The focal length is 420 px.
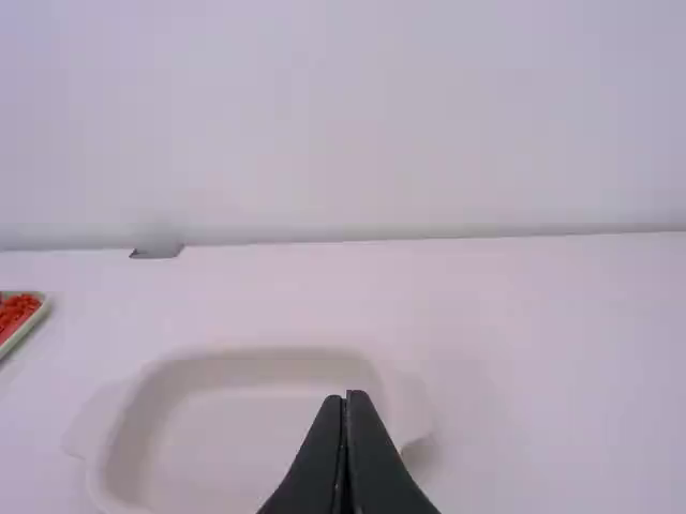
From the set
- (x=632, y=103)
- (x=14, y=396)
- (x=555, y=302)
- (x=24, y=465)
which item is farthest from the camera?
(x=632, y=103)

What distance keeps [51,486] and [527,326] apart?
1.358 feet

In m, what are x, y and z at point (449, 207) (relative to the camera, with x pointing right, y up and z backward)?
(0.145, 0.076, -0.582)

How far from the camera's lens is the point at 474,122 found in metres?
0.531

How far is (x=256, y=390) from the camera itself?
0.348 m

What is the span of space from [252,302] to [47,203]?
0.342 metres

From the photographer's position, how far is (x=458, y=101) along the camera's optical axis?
518mm

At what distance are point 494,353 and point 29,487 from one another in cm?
37.2

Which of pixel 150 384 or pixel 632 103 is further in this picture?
pixel 632 103

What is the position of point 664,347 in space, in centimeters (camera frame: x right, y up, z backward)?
(29.7, -8.0, -38.7)

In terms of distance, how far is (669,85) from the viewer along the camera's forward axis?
514 mm

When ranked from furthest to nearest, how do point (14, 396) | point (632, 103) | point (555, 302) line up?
1. point (632, 103)
2. point (555, 302)
3. point (14, 396)

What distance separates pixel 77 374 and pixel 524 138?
565 mm

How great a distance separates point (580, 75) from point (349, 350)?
1.458 feet

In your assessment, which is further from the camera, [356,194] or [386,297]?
[356,194]

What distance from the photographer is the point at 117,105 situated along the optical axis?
19.80 inches

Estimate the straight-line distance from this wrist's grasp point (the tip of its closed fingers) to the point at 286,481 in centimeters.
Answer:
3.7

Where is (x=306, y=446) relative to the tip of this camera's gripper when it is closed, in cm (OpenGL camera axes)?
(-0.7, 0.5, 2.6)

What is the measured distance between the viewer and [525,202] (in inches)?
22.96

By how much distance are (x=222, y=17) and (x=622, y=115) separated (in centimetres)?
50.0

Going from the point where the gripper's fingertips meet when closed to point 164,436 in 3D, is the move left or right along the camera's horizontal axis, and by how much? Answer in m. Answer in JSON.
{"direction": "left", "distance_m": 0.135}

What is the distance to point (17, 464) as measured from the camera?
0.298 metres

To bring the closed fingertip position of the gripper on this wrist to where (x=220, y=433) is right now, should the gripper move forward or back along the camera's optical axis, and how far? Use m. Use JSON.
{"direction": "forward", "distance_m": 0.219}

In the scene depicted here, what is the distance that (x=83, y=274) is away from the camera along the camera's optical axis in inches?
20.38

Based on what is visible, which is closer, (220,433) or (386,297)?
(220,433)

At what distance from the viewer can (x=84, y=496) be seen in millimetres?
276

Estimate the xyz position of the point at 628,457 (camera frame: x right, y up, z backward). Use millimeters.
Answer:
(200, -138, -292)
